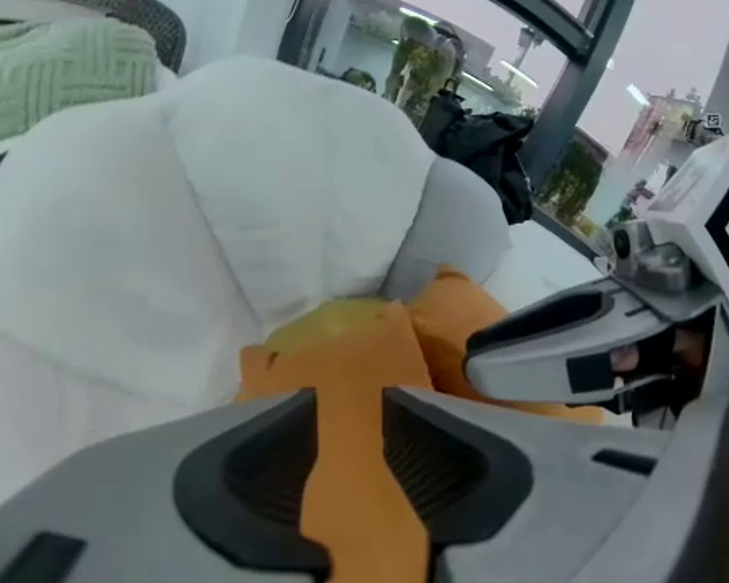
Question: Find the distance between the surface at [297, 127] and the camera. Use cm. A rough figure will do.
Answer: 28 cm

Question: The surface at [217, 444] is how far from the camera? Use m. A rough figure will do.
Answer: 0.06 m

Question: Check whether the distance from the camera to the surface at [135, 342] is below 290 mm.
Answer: yes

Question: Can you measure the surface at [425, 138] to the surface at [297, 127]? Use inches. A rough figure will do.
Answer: 15 in

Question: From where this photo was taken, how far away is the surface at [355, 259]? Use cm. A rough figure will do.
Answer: 41 cm

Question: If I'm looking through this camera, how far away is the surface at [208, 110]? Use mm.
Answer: 202 mm

